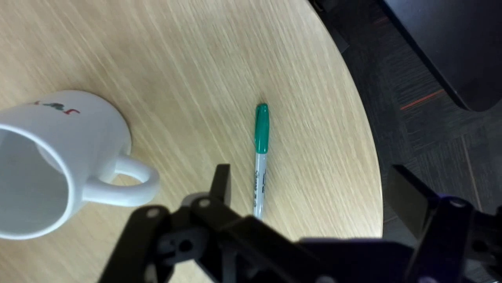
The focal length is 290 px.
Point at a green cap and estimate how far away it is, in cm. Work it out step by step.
Position in the image: (262, 125)
Endpoints: (260, 153), (263, 103)
Apparent size = √((263 - 260)² + (153 - 103)²) = 50 px
Physical size ≈ 5.2 cm
Distance from the camera = focal length · physical size / apparent size = 290 · 5.2 / 50 = 30.2 cm
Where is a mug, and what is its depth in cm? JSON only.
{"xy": [65, 135], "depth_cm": 20.5}
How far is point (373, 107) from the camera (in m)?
1.083
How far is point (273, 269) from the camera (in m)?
0.076
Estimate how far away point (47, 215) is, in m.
0.225
